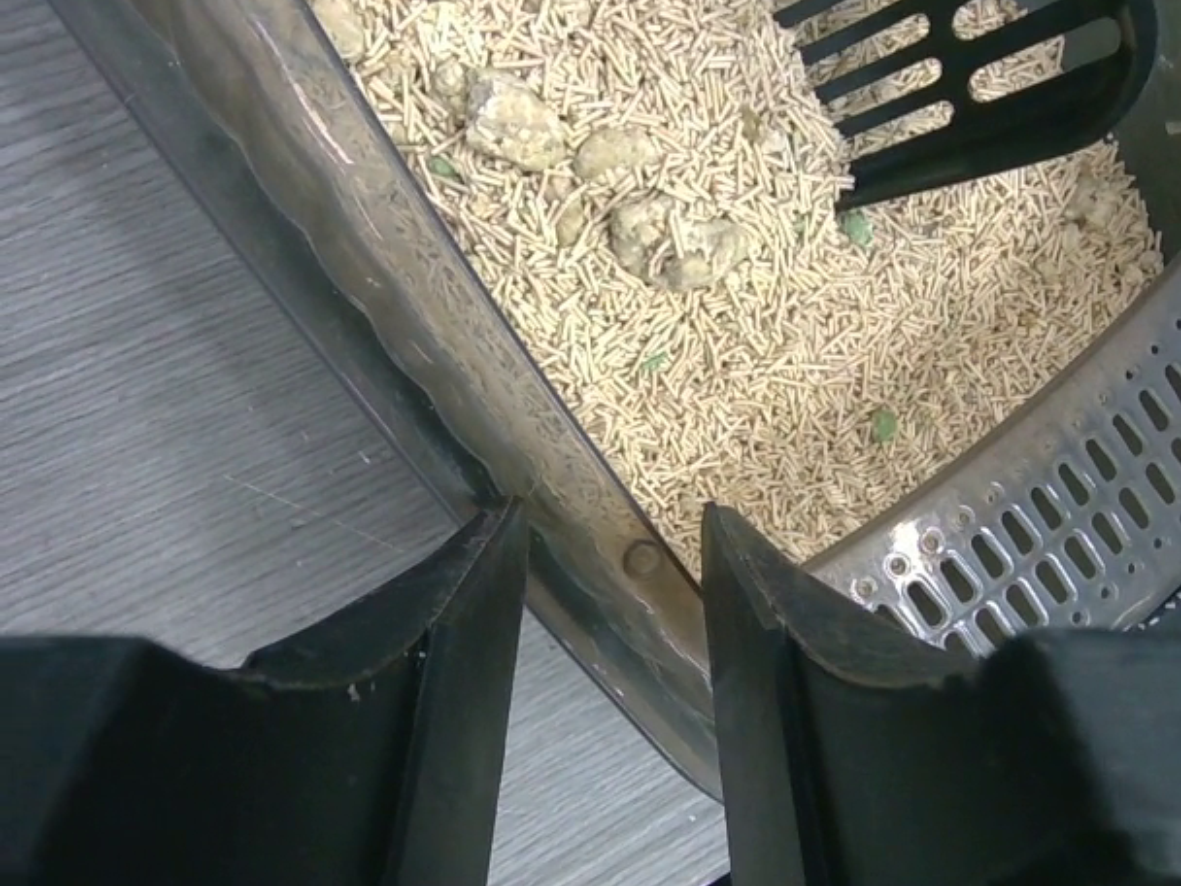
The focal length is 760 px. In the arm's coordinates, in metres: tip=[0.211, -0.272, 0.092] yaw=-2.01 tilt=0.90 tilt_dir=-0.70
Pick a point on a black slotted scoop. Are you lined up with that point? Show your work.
Black slotted scoop: at (1063, 113)
Where the gripper would land if lowered vertically: (611, 515)
Gap right in the picture ≈ 0.098 m
Gap up in the picture ≈ 0.087 m
Picture right, in the arm's axes = (cos(yaw), sin(yaw)) = (cos(-2.01), sin(-2.01)) = (-0.425, -0.905)
Picture up, in the arm's axes = (-sin(yaw), cos(yaw)) = (0.905, -0.425)
Move = gap right × picture right + gap up × picture up = 0.098 × (-0.425, -0.905) + 0.087 × (0.905, -0.425) = (0.037, -0.126) m
Goal = tip + move = (0.211, -0.272) + (0.037, -0.126) = (0.248, -0.398) m
Distance to move = √(0.037² + (-0.126)²) = 0.131 m
Lined up (within 0.02 m)? 0.131 ≥ 0.02, so no
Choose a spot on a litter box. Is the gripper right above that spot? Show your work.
Litter box: at (1102, 492)
Where the gripper would land if lowered vertically: (611, 515)
Gap right in the picture ≈ 0.125 m
Gap up in the picture ≈ 0.002 m
Picture right, in the arm's axes = (cos(yaw), sin(yaw)) = (cos(-2.01), sin(-2.01)) = (-0.425, -0.905)
Picture up, in the arm's axes = (-sin(yaw), cos(yaw)) = (0.905, -0.425)
Move = gap right × picture right + gap up × picture up = 0.125 × (-0.425, -0.905) + 0.002 × (0.905, -0.425) = (-0.051, -0.114) m
Goal = tip + move = (0.211, -0.272) + (-0.051, -0.114) = (0.160, -0.386) m
Distance to move = √((-0.051)² + (-0.114)²) = 0.125 m
Lined up (within 0.02 m)? 0.125 ≥ 0.02, so no
